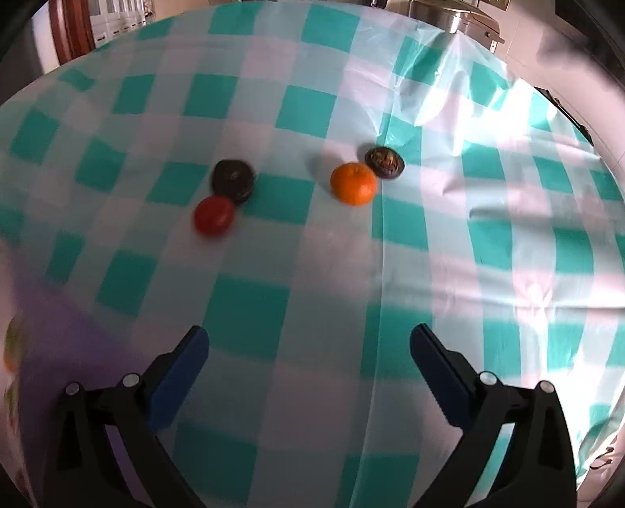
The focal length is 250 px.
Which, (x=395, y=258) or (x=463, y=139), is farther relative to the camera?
(x=463, y=139)

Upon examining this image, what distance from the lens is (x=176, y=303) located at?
16.2 centimetres

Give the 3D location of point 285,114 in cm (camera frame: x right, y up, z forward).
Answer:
(-2.9, 15.0, 23.3)

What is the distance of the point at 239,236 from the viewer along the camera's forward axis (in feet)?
0.641

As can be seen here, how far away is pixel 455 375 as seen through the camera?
0.068 meters

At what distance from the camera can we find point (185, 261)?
17.9cm

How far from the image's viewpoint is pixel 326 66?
0.210 meters

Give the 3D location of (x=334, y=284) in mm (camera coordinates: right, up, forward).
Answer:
(16, -23, 182)

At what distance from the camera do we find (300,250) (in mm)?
194

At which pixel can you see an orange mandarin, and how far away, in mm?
(353,183), 204 mm

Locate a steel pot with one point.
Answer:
(454, 16)

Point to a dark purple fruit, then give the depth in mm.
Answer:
(385,162), 227 mm

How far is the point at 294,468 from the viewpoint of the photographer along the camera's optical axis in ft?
0.369

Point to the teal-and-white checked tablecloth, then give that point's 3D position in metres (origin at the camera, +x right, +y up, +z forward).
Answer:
(271, 303), at (-0.029, -0.035, 0.170)

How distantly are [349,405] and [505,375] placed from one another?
0.151 meters

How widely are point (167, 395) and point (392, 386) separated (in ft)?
0.464

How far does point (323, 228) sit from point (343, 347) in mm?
98

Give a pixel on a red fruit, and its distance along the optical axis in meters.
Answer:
(213, 215), 0.179 meters

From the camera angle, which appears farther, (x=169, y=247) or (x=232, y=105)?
(x=232, y=105)

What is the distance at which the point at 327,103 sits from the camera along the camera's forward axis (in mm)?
232

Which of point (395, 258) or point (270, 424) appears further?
point (395, 258)
